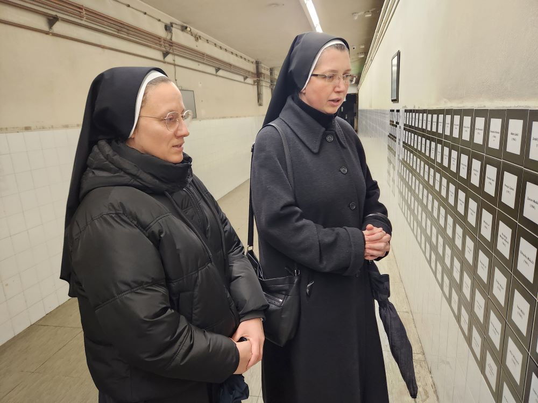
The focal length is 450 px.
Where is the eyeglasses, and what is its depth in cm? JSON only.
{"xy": [174, 119], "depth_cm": 121.9}
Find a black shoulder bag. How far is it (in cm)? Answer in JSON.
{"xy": [278, 286], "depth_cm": 143.0}
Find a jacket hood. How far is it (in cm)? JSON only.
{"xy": [132, 170], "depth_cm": 114.5}
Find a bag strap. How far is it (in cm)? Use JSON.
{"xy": [288, 175], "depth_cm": 137.6}
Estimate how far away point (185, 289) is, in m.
1.15
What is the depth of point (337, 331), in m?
1.45
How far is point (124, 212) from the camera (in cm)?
108.7
